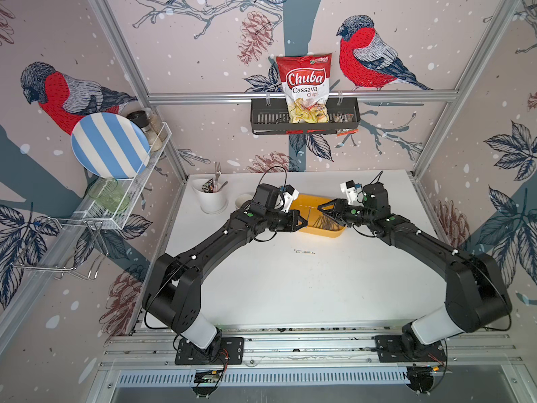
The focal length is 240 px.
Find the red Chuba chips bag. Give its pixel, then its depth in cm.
(308, 102), 86.9 cm
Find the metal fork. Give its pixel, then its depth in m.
(216, 165), 1.073 m
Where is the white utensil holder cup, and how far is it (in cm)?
(211, 202), 102.1 cm
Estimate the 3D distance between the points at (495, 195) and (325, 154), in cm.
68.0
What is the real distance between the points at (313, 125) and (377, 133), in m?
0.418
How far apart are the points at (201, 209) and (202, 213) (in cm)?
2.2
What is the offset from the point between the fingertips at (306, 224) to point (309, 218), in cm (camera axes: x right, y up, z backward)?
1.0, 1.9, -1.9
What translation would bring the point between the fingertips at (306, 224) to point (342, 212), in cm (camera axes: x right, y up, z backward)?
10.2, 4.6, 7.5
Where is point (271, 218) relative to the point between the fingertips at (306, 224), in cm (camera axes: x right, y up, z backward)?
-11.0, 3.1, 11.3
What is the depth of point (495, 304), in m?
0.456
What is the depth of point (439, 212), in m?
1.113
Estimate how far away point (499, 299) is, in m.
0.452
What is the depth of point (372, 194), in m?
0.685
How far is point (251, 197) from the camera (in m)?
1.018
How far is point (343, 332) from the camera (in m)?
0.810
